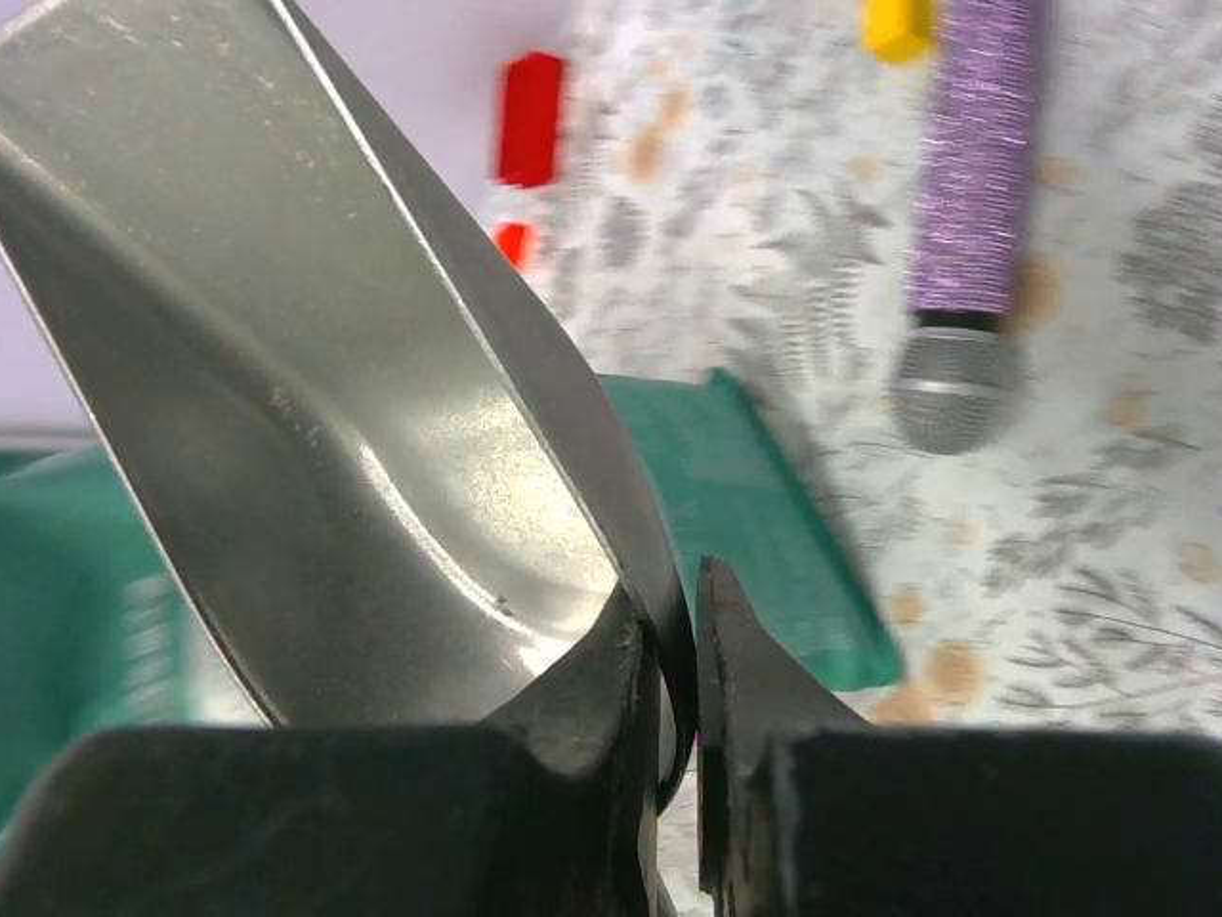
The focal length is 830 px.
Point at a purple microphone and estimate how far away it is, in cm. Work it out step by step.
Position in the image: (955, 371)
Endpoints: (917, 218), (1019, 231)
Apparent span = √((1019 - 917)² + (231 - 218)²) = 103 px
Actual span ≈ 4.2 cm
Distance from the camera = focal length × actual span / apparent span = 830 × 4.2 / 103 = 33.8 cm
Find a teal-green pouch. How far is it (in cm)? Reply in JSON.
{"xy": [27, 621], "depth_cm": 24.6}
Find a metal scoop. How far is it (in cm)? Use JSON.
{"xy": [337, 386], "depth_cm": 14.0}
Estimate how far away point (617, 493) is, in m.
0.118
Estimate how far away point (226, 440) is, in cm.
13.4
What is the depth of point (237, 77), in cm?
10.5
